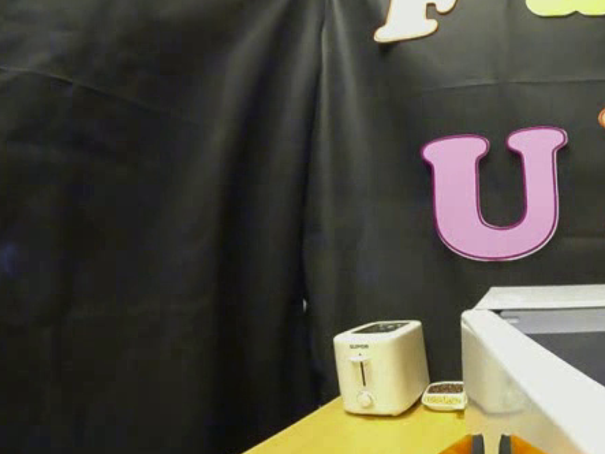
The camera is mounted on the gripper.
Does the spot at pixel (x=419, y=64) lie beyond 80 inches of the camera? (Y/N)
N

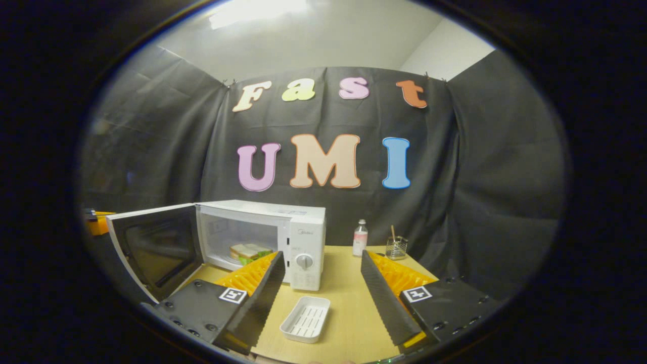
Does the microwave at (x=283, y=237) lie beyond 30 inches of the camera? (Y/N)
N

